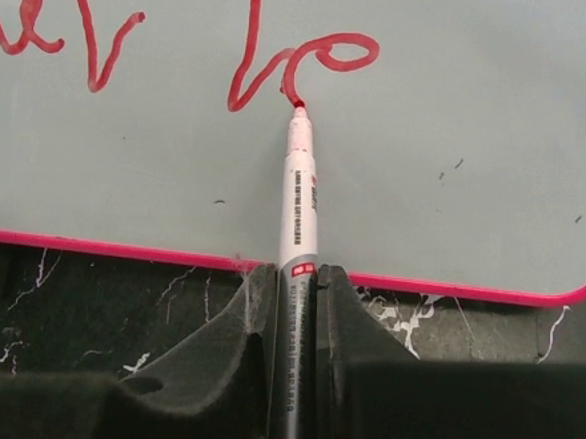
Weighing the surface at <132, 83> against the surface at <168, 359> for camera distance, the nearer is the surface at <168, 359>.
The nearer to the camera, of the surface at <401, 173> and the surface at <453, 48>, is the surface at <453, 48>.
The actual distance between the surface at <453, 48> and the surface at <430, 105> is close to 2.1cm.
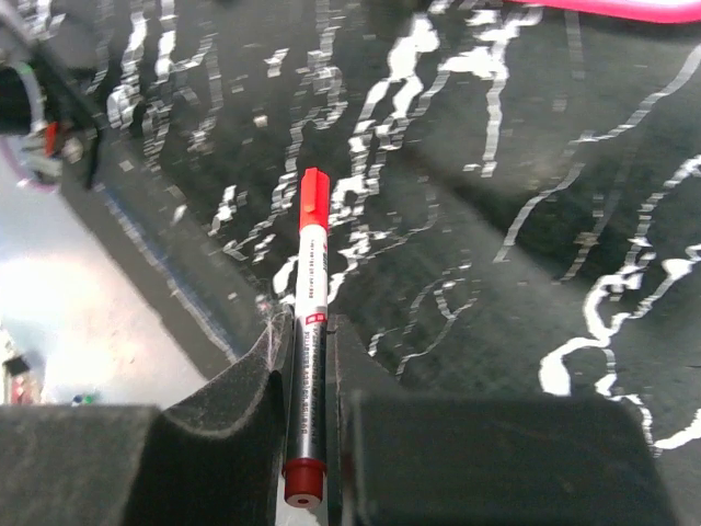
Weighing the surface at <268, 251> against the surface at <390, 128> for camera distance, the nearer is the surface at <390, 128>.
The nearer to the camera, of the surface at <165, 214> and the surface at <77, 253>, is the surface at <165, 214>.
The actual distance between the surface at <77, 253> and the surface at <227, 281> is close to 24.4cm.
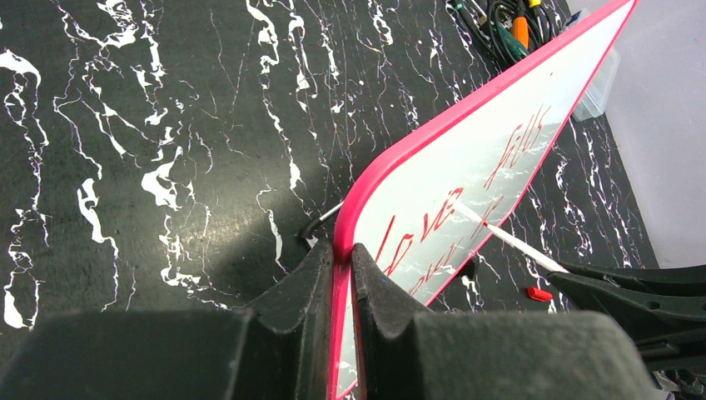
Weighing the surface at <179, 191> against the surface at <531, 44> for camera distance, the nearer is the surface at <179, 191>.
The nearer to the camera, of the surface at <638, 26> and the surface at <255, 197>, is the surface at <255, 197>.
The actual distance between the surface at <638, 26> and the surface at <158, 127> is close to 87.7cm.
